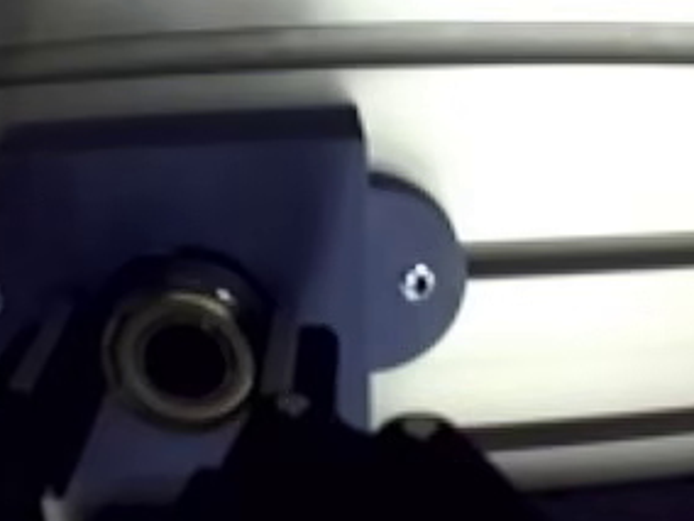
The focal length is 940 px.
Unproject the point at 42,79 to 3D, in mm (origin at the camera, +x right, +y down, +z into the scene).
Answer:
(-66, -39, 194)

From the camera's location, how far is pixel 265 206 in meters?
0.18

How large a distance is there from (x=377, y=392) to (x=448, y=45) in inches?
3.32

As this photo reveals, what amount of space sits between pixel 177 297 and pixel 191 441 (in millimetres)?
45

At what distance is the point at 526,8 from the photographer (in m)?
0.19

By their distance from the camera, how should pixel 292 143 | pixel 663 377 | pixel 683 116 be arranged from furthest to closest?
pixel 663 377 > pixel 683 116 > pixel 292 143

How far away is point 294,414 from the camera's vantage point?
132 mm

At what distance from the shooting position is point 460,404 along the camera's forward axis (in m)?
0.23

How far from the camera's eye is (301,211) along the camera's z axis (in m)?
0.18

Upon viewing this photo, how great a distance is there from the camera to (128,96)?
0.19m

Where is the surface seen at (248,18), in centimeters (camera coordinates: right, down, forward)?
(-2.0, -5.0, 18.8)

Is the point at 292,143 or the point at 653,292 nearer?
the point at 292,143

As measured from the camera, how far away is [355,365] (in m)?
0.20

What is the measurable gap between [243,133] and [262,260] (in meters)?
0.03

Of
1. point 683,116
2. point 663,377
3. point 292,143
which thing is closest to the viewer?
point 292,143

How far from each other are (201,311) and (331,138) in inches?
1.61

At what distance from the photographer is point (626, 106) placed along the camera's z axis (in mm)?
200

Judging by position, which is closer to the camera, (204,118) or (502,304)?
(204,118)

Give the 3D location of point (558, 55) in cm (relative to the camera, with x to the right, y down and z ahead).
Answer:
(4.7, -4.5, 20.1)

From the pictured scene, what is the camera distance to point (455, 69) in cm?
19.5

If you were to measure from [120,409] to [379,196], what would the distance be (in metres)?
0.07

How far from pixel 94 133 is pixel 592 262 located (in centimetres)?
11.8

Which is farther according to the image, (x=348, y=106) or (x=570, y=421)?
(x=570, y=421)
